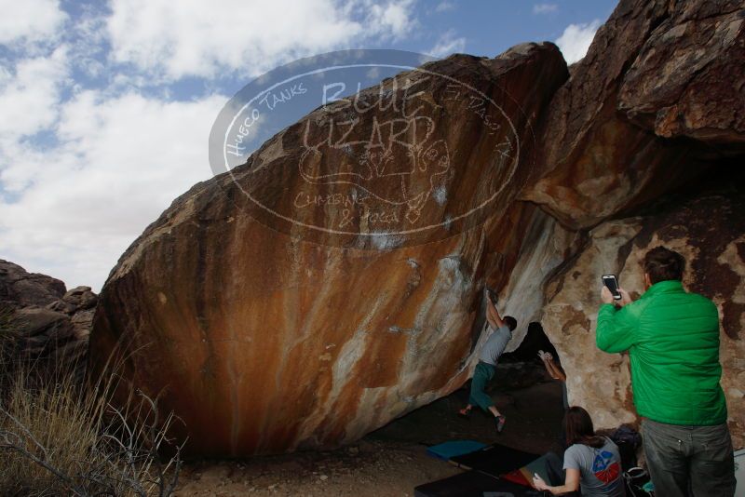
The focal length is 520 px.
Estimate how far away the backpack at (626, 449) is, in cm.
317.8
